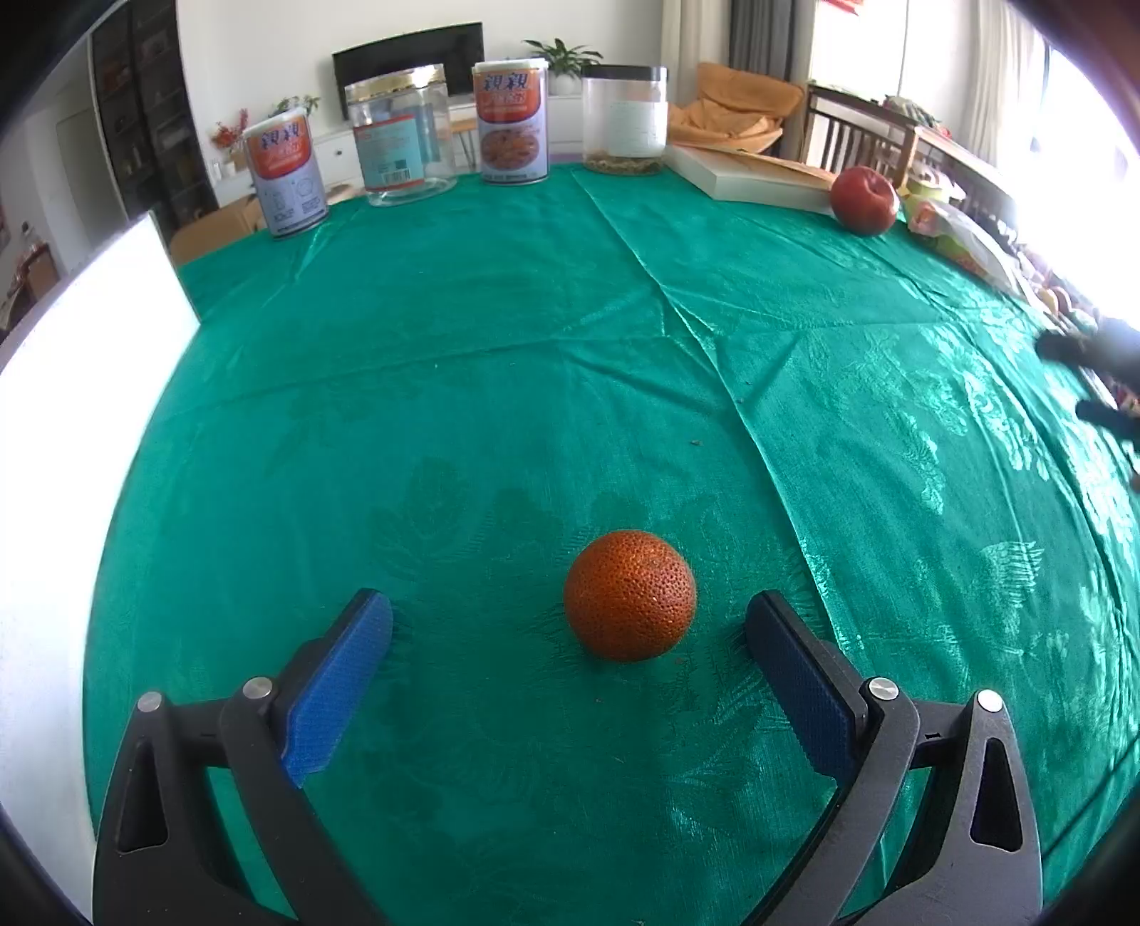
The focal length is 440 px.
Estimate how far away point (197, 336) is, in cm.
21.1
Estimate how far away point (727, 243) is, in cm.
25.0
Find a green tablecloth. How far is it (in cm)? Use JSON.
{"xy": [498, 371], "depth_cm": 17.0}
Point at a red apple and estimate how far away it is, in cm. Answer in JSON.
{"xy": [863, 199], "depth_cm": 25.9}
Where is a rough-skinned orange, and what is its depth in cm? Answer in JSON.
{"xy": [629, 595], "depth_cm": 8.9}
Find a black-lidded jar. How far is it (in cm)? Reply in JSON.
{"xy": [625, 118], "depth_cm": 30.2}
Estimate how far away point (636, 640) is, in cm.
8.8
